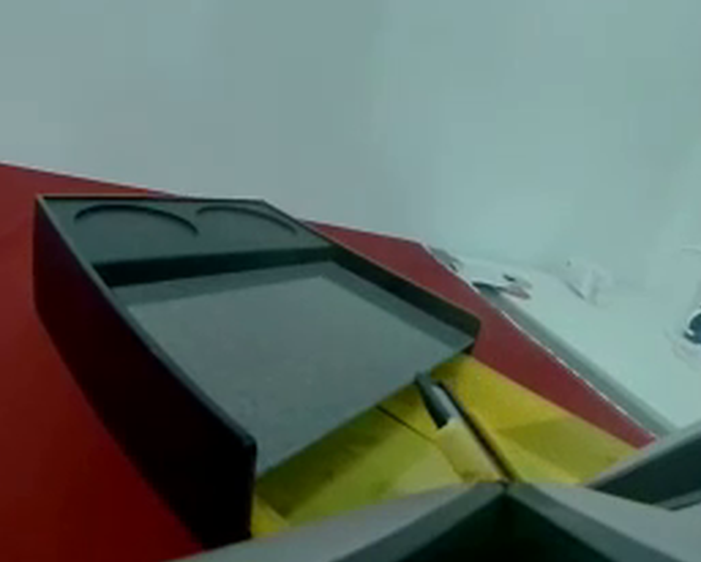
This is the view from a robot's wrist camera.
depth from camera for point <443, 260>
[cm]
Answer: 72.8 cm
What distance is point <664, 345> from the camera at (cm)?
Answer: 60.0 cm
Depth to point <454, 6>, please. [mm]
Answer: 608 mm
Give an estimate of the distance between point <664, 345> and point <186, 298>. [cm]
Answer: 75.5 cm
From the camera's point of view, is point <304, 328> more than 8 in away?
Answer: yep
